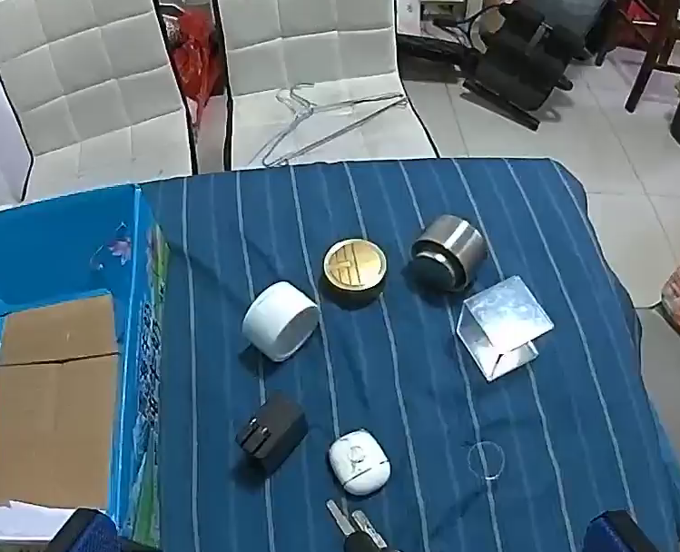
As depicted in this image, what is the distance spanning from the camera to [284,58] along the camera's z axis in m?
1.22

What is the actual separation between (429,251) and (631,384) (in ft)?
0.81

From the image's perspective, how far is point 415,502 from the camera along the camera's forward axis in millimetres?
454

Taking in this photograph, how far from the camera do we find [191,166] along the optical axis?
1131 mm

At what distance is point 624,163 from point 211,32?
1.53 m

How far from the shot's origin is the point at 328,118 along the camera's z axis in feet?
3.93

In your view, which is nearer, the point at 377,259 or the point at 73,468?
the point at 73,468

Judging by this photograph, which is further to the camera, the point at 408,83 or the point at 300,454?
the point at 408,83

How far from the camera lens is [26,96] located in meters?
1.11

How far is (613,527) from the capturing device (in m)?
0.09

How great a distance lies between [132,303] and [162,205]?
9.32 inches

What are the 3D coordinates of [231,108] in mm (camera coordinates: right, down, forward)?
(-251, -395, 1252)

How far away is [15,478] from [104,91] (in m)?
0.96

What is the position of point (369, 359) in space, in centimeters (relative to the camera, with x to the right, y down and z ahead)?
(2.9, 8.0, 53.4)

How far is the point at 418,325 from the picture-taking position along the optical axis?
21.77 inches

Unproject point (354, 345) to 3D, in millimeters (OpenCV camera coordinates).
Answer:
(14, 68, 543)

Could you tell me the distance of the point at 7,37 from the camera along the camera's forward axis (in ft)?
3.26

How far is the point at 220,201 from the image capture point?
0.66 meters

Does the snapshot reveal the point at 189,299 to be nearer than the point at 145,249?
No

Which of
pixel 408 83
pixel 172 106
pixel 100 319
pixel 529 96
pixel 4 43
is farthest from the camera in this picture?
pixel 408 83

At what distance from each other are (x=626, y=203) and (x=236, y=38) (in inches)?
49.76

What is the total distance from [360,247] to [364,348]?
0.11 metres

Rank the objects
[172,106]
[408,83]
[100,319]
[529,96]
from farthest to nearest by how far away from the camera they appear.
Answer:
[408,83] > [529,96] > [172,106] > [100,319]
